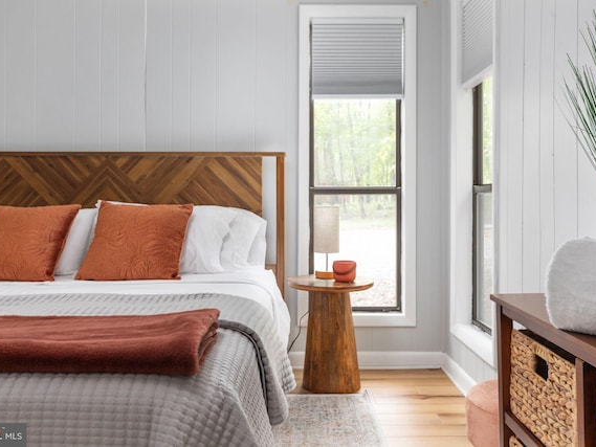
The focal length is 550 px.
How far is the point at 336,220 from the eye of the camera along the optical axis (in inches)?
123

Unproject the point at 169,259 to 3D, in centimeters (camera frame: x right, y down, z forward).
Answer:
(-62, 17, 266)

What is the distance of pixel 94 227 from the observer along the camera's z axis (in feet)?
9.50

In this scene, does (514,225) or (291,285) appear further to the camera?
(291,285)

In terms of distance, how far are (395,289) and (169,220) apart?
1.59 metres

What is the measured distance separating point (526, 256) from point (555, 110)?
60 centimetres

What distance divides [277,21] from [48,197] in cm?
177

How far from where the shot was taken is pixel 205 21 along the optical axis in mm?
3425

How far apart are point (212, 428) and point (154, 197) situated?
7.57 feet

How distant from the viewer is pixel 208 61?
11.3 feet

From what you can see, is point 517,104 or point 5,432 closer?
point 5,432

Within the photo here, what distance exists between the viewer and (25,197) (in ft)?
10.9

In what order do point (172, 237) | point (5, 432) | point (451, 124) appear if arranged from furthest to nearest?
point (451, 124) > point (172, 237) > point (5, 432)

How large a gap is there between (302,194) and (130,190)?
3.44 ft

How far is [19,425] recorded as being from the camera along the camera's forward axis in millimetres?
1174

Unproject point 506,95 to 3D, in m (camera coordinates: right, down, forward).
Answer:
(0.91, -0.56, 2.43)

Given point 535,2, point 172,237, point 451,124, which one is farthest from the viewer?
point 451,124

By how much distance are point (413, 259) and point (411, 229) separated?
0.61 feet

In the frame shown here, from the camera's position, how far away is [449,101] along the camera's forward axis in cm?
330

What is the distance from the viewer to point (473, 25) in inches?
116

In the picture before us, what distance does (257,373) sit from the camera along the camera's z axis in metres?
1.54

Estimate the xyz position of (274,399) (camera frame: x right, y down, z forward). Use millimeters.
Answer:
(-68, 519, 1628)

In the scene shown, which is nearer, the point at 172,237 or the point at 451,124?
the point at 172,237
